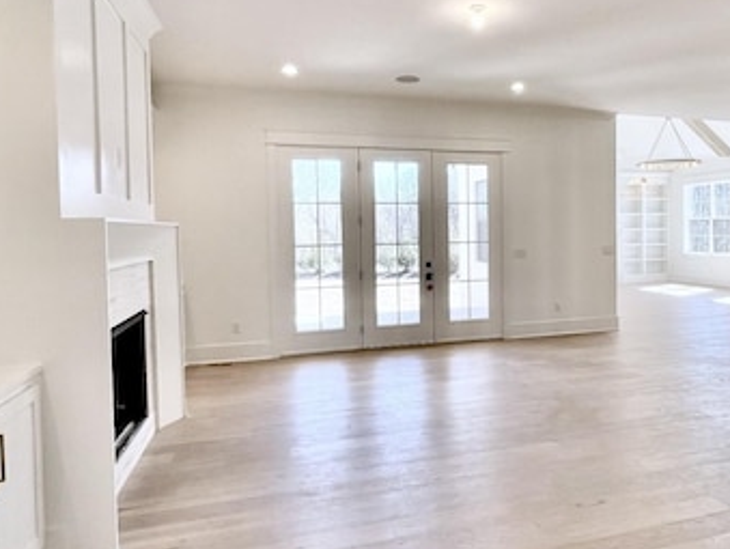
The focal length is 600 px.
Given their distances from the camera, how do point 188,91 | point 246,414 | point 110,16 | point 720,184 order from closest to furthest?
point 110,16
point 246,414
point 188,91
point 720,184

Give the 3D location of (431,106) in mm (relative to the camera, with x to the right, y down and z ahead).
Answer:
(784, -1876, 6522)

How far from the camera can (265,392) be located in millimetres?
5048

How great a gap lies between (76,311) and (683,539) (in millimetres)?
2576

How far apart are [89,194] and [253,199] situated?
328 cm

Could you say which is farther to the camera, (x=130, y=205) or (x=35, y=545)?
(x=130, y=205)

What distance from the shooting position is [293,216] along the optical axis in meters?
6.37

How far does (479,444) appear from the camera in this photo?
353cm

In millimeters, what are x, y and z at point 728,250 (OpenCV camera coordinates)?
(7224, -465, 10724)

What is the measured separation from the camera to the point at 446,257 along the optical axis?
6.68 metres

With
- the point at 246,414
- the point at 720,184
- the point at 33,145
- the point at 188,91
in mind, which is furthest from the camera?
the point at 720,184

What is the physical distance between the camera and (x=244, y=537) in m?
2.72

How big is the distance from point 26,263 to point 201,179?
3.78m

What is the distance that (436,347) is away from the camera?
6530 mm

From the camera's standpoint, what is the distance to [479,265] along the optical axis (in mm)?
6790

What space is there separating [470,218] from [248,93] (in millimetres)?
2677

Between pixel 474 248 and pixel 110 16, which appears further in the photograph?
pixel 474 248

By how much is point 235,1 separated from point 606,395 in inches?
148

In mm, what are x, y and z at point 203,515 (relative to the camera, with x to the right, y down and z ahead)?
(-692, 1087, 2960)

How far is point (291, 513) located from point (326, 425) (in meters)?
1.25

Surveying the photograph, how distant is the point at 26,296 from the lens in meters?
2.53

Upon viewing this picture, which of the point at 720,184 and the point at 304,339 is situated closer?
the point at 304,339

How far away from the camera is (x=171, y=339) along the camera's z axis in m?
4.46
